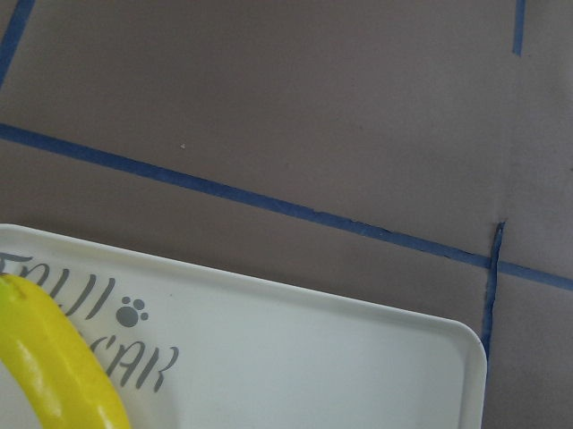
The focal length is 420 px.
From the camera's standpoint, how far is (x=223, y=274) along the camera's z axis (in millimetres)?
286

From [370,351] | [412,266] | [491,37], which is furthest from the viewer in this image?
[491,37]

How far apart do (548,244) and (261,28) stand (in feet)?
1.03

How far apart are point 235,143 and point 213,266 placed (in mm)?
93

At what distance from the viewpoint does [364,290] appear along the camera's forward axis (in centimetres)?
32.1

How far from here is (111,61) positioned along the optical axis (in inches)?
11.66

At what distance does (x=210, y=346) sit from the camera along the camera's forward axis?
28.3cm

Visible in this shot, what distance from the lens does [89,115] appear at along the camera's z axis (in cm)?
28.7

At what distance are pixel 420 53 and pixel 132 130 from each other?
25.4 centimetres

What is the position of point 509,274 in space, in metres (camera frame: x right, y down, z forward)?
(0.193, 0.050, 0.361)

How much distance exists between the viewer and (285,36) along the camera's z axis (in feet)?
1.10

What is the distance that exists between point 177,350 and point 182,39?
225 mm

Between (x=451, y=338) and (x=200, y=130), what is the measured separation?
0.830ft

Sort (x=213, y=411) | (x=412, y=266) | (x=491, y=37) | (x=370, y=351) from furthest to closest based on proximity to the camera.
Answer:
(x=491, y=37)
(x=412, y=266)
(x=370, y=351)
(x=213, y=411)

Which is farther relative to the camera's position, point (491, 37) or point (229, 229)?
point (491, 37)

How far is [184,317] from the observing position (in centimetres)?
28.1

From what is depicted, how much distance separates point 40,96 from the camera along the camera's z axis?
0.919 ft

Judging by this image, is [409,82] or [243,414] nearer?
[243,414]

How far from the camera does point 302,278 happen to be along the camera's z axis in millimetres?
309

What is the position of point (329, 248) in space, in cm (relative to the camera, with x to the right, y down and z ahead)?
(3.3, 2.5, 31.9)

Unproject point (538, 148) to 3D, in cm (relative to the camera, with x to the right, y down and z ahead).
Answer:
(23.6, -6.4, 39.1)

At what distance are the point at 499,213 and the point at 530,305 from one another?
0.277 ft

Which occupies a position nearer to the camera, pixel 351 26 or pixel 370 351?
pixel 370 351
